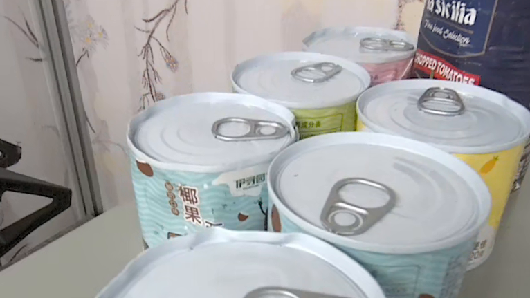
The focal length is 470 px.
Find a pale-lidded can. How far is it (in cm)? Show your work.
Pixel: (207, 142)
Opposite edges: (132, 176), (275, 154)
Size in the image = √((275 - 132)² + (176 - 154)²) = 145 px
Actual size ≈ 5.9 cm
Distance from the camera = focal length · actual size / size in the image = 470 · 5.9 / 145 = 19.1 cm
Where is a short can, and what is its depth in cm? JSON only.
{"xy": [317, 84], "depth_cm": 25.0}
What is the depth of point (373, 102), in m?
0.23
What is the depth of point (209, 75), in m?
0.65
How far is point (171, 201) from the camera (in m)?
0.19
